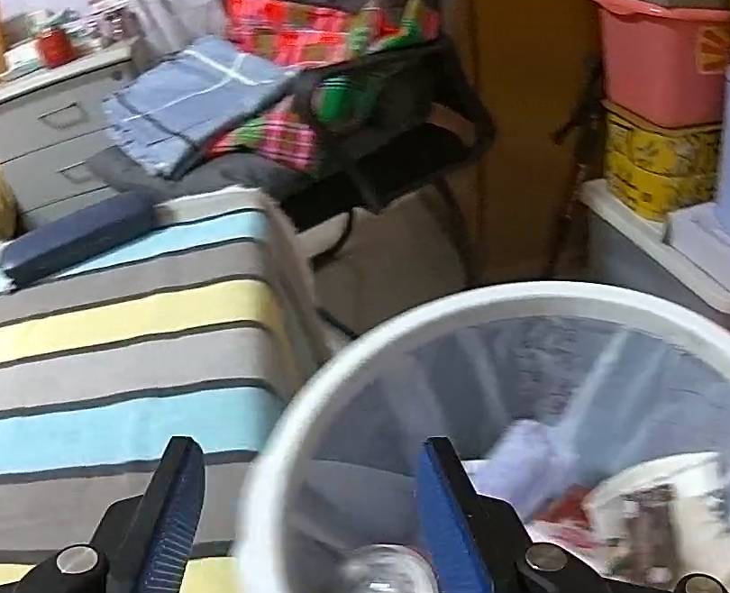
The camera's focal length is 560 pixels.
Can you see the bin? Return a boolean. True
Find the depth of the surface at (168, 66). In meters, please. 0.881 meters.
